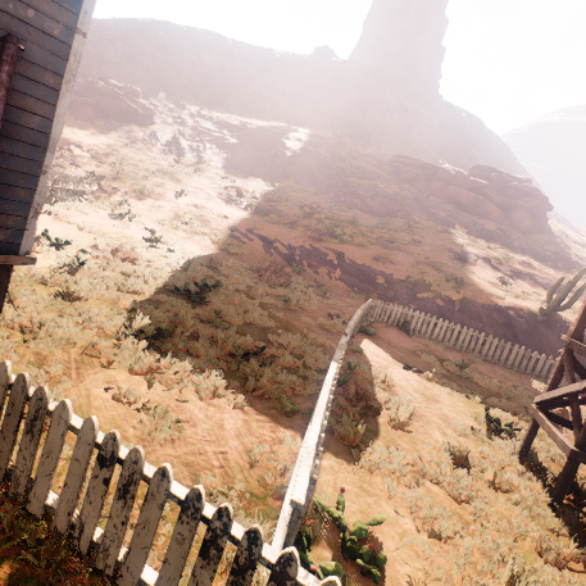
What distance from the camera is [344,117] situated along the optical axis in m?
60.8

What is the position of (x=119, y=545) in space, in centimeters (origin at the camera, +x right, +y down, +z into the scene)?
(-130, 186, 315)

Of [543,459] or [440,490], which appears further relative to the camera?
[543,459]

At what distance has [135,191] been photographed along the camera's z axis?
24.8m

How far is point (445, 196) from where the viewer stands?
41.8 meters

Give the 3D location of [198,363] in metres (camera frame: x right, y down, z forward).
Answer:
(-1.60, 1.14, 6.86)

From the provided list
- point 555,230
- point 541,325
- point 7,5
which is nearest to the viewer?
point 7,5

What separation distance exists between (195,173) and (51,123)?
30049 millimetres

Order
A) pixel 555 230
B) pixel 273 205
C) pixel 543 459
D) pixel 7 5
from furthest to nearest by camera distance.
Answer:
pixel 555 230
pixel 273 205
pixel 543 459
pixel 7 5

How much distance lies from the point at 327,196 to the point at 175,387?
3367 cm

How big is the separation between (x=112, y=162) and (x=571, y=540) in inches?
1218

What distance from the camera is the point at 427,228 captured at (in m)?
34.3

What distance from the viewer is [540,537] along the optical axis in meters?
5.78

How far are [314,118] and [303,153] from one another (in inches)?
748

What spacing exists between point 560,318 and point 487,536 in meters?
17.4

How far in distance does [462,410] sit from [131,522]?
26.2ft

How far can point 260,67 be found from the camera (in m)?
60.9

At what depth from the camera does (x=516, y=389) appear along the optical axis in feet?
42.1

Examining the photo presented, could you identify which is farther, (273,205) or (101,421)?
(273,205)

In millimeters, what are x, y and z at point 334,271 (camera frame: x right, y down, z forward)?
(2144, -1281, 22307)

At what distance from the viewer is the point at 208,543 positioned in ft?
9.45

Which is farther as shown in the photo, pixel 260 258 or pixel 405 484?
pixel 260 258

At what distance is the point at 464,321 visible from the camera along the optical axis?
18.8 meters
